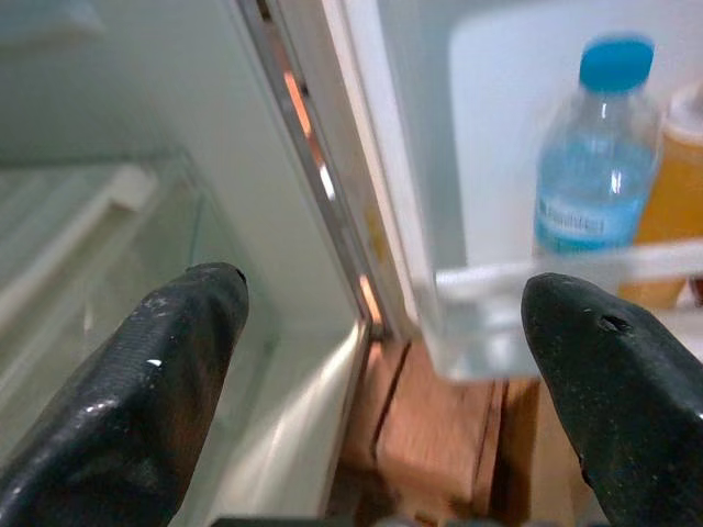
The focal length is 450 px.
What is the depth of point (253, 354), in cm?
42.9
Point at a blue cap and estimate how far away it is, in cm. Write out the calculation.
Pixel: (616, 63)
Edge pixels: (616, 36), (616, 92)
Apparent span = 92 - 36 = 56 px
Actual span ≈ 2.6 cm
Distance from the camera = focal length × actual span / apparent span = 450 × 2.6 / 56 = 20.9 cm
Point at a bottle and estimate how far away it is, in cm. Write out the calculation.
Pixel: (599, 158)
Edge pixels: (592, 250), (607, 37)
Apparent span = √((607 - 592)² + (250 - 37)²) = 214 px
Actual span ≈ 12.3 cm
Distance from the camera = focal length × actual span / apparent span = 450 × 12.3 / 214 = 25.9 cm
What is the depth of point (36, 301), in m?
0.23
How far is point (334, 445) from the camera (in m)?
0.38
